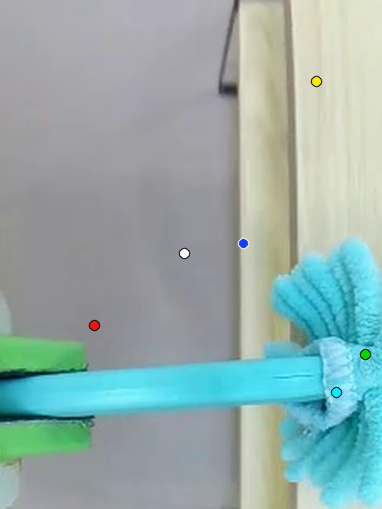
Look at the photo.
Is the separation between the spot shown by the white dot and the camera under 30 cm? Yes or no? No.
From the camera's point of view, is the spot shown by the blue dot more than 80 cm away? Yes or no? No.
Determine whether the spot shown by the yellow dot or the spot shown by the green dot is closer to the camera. The spot shown by the green dot.
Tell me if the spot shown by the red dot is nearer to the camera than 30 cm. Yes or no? No.
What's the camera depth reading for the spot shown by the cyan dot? Roughly 12.3 cm.
